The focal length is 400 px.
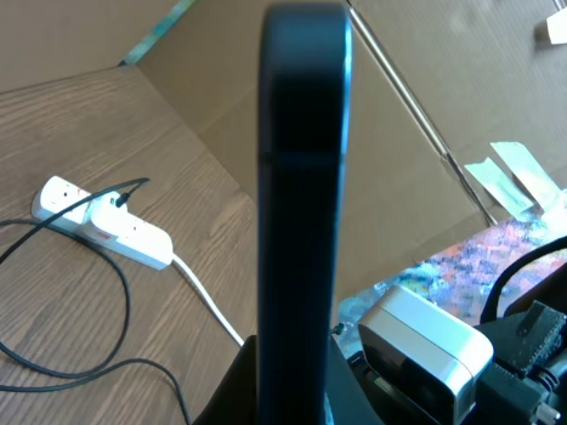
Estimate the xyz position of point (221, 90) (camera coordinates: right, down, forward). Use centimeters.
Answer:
(-14.5, -28.4, 91.7)

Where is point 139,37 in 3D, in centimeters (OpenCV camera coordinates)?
(-30.2, -36.6, 81.4)

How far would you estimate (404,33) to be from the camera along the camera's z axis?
0.808 meters

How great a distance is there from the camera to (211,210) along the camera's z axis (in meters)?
0.832

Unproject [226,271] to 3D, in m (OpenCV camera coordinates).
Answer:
(-0.110, 0.113, 0.756)

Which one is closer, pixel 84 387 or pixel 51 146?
pixel 84 387

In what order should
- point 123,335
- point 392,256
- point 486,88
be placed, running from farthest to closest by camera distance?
point 392,256 > point 486,88 > point 123,335

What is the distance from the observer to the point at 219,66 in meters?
0.895

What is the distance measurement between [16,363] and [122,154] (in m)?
0.401

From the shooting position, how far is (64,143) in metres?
0.597

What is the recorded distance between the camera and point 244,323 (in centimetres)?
71.5

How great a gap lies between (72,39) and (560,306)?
0.678 m

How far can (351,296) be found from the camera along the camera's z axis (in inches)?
43.56

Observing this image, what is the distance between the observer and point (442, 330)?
0.475ft

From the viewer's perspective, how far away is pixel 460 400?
138 mm

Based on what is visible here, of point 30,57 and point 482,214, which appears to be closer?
point 30,57

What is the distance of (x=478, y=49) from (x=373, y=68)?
8.22 inches

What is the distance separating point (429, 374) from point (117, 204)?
0.484m

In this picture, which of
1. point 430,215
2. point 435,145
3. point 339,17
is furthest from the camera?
point 430,215

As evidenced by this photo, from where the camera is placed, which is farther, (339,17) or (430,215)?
(430,215)

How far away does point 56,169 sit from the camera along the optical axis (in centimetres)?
55.7

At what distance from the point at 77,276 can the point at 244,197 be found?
53.9 cm

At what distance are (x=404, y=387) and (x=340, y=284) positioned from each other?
36.84 inches
